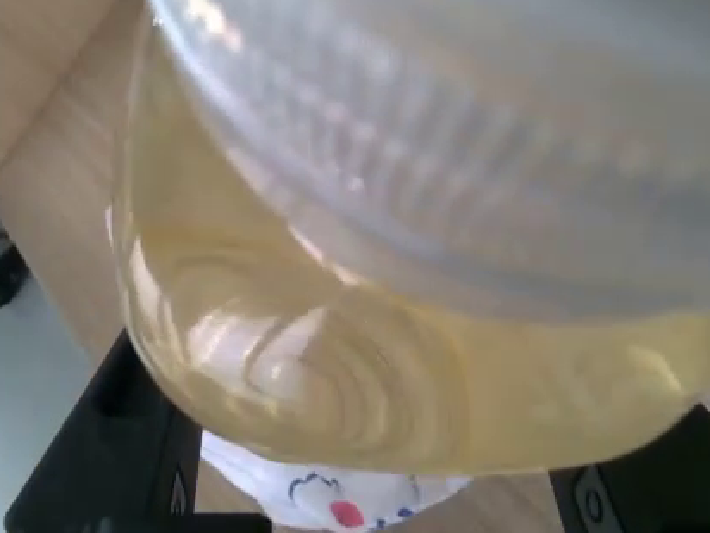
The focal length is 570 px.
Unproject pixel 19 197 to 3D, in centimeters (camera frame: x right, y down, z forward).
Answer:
(-32.4, -6.7, 52.0)

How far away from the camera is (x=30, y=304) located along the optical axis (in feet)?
4.47

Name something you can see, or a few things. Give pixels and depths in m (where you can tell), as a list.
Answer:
- bag [326, 492]: 0.215 m
- bottle [448, 223]

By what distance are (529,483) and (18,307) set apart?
145.6 centimetres

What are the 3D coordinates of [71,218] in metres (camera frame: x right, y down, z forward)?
(-0.246, -0.042, 0.471)

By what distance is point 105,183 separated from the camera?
46.6 cm

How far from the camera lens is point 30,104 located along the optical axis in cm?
52.7

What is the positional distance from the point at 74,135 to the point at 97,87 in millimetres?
54

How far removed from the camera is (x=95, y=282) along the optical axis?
0.43 m

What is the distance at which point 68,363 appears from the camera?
49.00 inches

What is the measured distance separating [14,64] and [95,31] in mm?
82

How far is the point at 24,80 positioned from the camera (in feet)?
1.68

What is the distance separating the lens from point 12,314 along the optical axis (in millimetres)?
1365

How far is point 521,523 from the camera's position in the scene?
0.25 m
